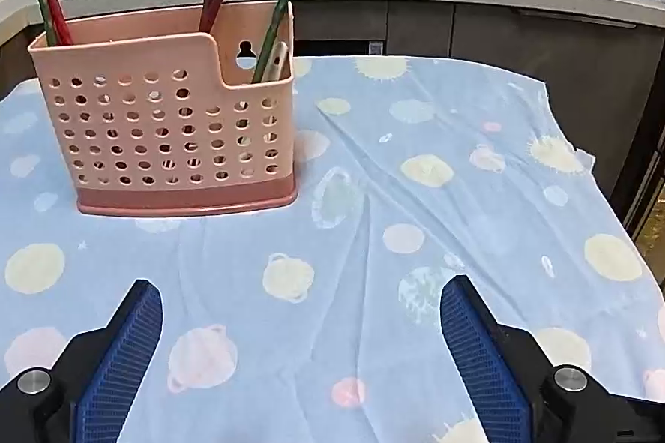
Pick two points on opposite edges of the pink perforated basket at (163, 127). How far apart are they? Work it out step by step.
Actual size ≈ 16.0 cm
Edges: (155, 10), (175, 215)
Size in pixels = √((175 − 155)² + (215 − 10)²) = 206 px
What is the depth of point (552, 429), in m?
0.06
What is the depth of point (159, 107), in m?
0.30
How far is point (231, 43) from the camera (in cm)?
34.4
